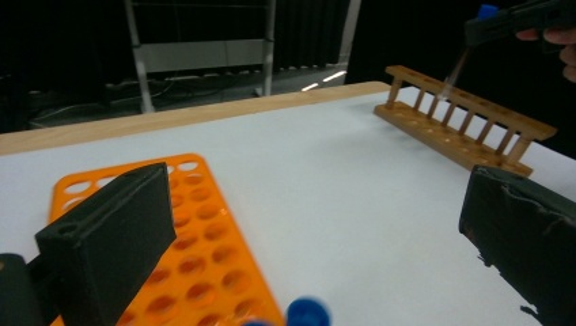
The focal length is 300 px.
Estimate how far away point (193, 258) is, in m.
0.201
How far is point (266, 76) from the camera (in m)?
1.923
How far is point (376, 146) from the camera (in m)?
0.442
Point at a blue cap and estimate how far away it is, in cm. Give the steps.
Pixel: (306, 310)
Edges: (287, 311), (326, 311)
Size in the image = 326 - 287 = 39 px
True size ≈ 1.5 cm
Depth = focal length * true size / size in the image = 300 * 1.5 / 39 = 11.5 cm
